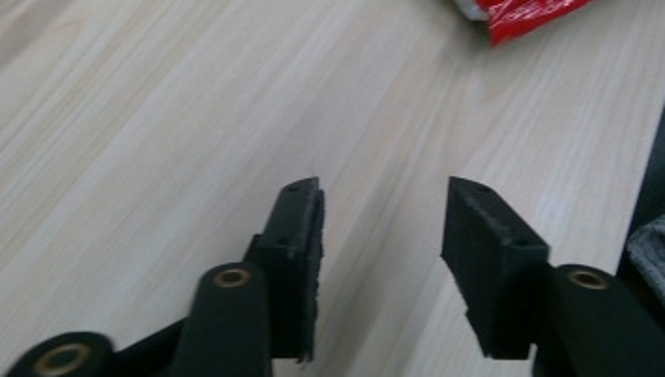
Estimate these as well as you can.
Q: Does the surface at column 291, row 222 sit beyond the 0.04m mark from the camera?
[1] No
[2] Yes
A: [2]
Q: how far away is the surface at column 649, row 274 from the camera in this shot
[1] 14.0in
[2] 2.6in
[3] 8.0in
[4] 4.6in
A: [3]
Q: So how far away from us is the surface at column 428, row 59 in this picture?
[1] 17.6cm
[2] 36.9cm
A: [1]
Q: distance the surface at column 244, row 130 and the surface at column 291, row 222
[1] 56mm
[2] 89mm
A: [2]
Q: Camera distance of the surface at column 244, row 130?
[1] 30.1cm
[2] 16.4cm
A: [2]
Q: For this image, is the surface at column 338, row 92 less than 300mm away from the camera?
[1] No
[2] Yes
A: [2]
